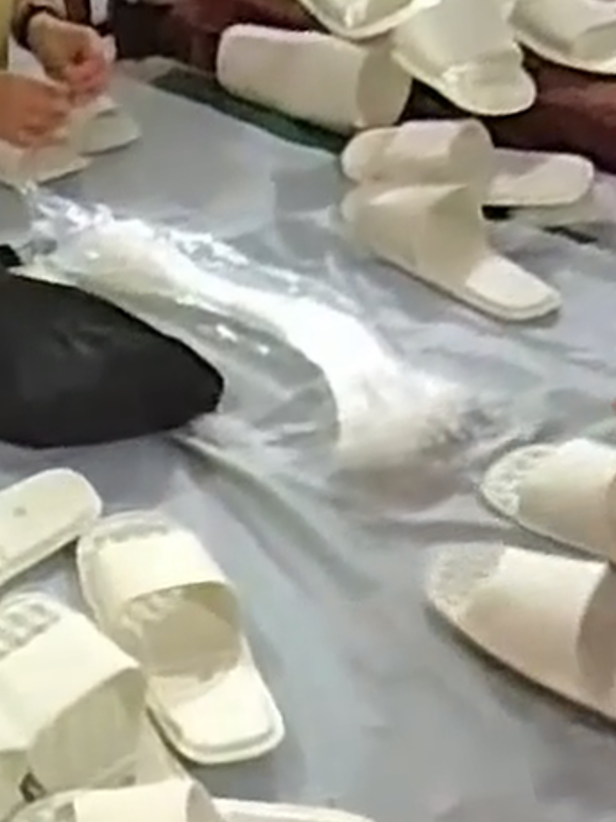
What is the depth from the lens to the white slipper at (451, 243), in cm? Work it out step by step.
Edge pixels: (350, 190), (561, 303)
Actual size across the line of sight ≈ 22.6 cm
Size in the image = √((561 - 350)² + (303 - 190)²) = 239 px
Focal length ≈ 1400 px
Distance = focal length × actual size / size in the image = 1400 × 22.6 / 239 = 132.4 cm
